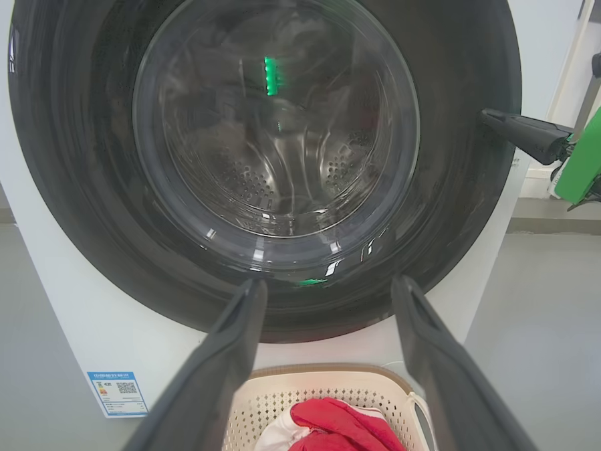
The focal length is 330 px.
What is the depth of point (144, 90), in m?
0.323
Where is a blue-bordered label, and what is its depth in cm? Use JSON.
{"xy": [117, 392], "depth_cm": 51.2}
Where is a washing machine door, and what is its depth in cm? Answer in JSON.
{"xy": [462, 168], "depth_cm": 35.3}
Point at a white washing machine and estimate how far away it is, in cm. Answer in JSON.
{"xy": [101, 323], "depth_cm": 44.0}
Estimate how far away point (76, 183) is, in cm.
31.8
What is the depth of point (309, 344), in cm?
50.4
